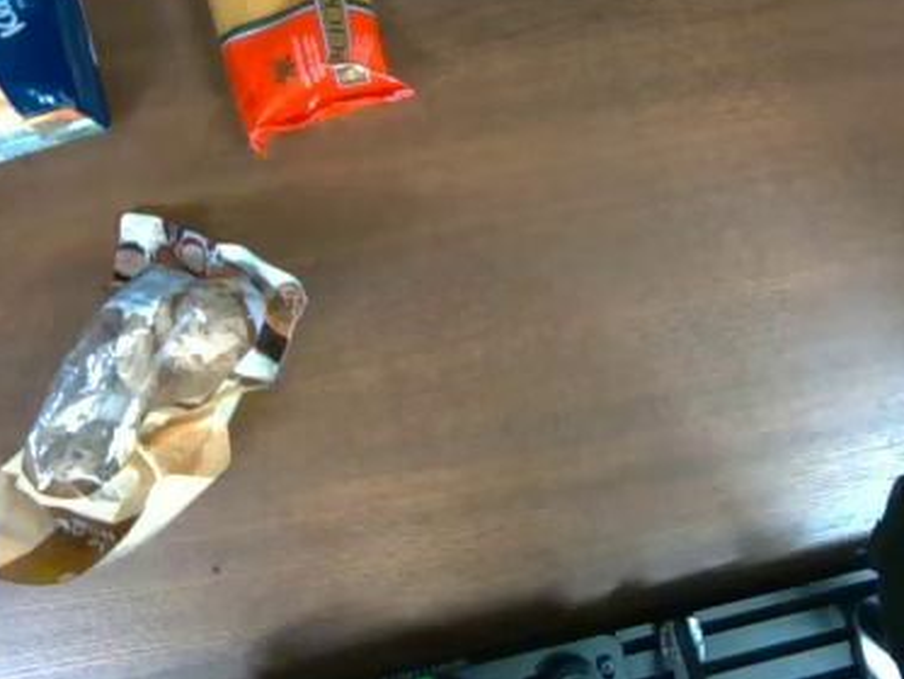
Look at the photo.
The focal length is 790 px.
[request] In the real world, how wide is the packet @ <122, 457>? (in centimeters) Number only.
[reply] 8.9
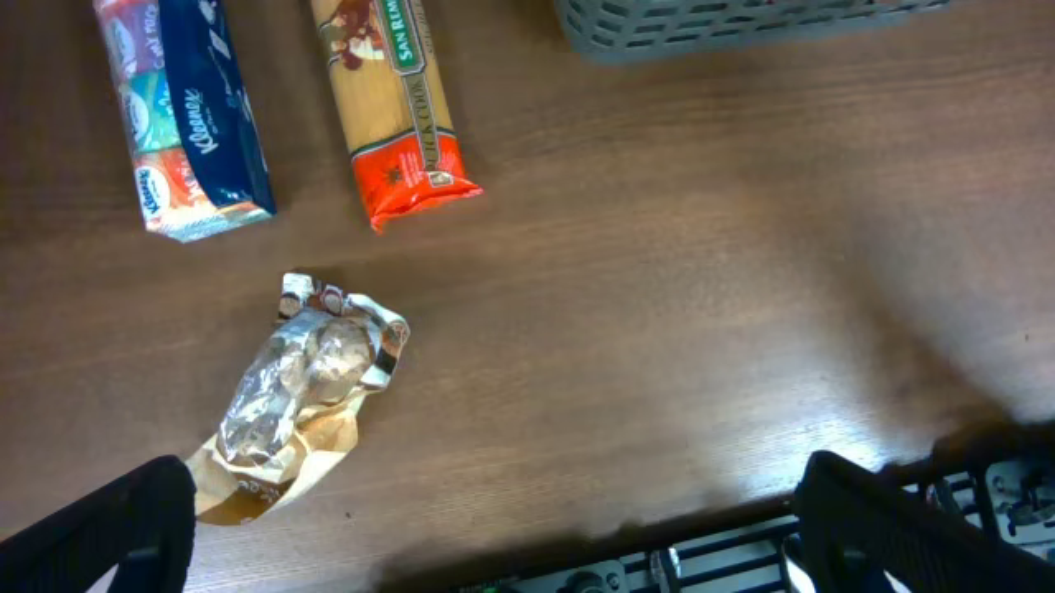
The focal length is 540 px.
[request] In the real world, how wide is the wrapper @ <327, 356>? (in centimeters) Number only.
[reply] 8.8
